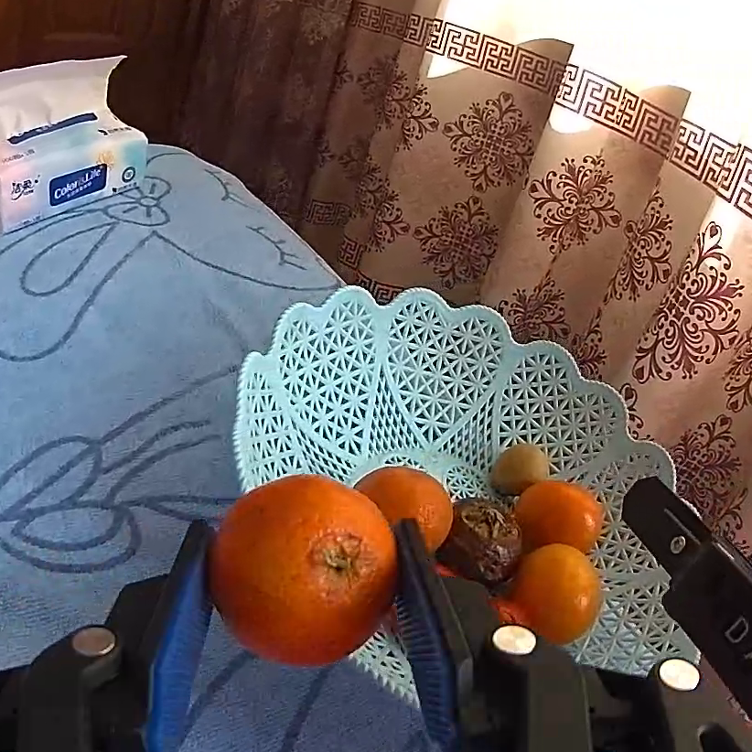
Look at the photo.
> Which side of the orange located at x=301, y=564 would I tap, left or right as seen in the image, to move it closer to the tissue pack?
Right
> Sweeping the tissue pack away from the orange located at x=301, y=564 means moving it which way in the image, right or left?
Left
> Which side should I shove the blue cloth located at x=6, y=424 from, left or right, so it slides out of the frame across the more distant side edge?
Left
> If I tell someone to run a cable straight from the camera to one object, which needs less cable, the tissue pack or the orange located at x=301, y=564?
The orange
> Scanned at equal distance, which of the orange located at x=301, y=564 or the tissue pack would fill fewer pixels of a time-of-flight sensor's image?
The orange
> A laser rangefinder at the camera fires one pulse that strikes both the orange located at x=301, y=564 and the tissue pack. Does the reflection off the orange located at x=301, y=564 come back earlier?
Yes
